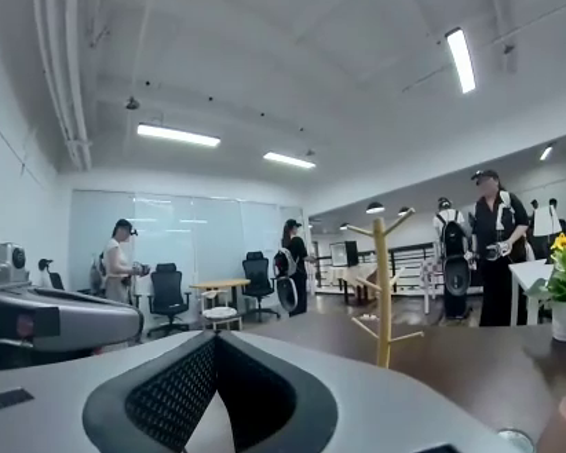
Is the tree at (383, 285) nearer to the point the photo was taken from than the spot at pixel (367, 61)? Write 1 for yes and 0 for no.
1

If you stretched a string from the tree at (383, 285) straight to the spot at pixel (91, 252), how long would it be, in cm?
363.3cm or so.

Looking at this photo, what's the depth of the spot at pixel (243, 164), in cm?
Its depth is about 458.8cm.

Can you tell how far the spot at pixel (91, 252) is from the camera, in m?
Estimated at 2.285m.

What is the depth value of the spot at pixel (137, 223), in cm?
Depth: 286.8cm.

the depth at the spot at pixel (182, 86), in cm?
Depth: 255.7cm.

